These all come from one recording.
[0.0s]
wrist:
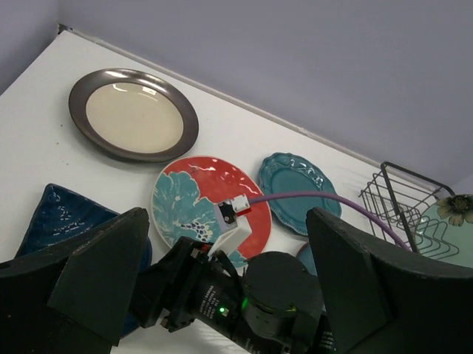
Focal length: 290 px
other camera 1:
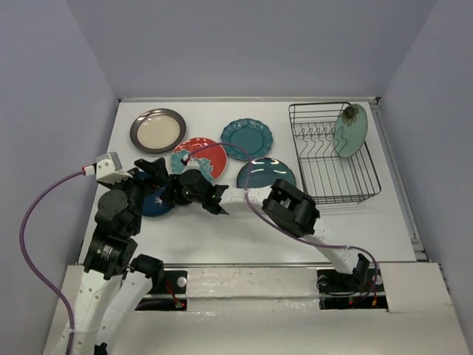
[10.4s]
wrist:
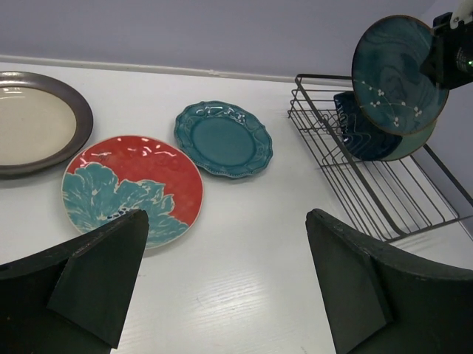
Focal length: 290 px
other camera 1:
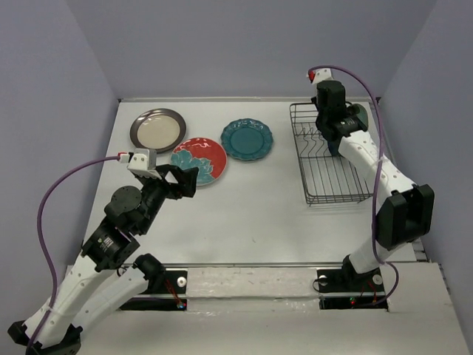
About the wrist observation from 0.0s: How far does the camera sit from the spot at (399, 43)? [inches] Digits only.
23.5
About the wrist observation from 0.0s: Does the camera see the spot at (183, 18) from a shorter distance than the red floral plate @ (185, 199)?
No
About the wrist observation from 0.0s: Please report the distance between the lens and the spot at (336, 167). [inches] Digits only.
29.4
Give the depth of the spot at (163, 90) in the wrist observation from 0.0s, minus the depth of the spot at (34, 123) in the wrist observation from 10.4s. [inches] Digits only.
4.1
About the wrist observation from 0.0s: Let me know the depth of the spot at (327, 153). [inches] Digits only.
30.0
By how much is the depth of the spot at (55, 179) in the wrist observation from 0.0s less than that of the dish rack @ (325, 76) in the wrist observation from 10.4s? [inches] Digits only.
9.7
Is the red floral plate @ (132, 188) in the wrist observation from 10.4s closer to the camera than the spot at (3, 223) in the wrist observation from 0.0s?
No
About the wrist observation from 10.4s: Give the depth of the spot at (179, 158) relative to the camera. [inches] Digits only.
20.2
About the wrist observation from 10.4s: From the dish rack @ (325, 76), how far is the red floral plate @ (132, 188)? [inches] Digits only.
19.2
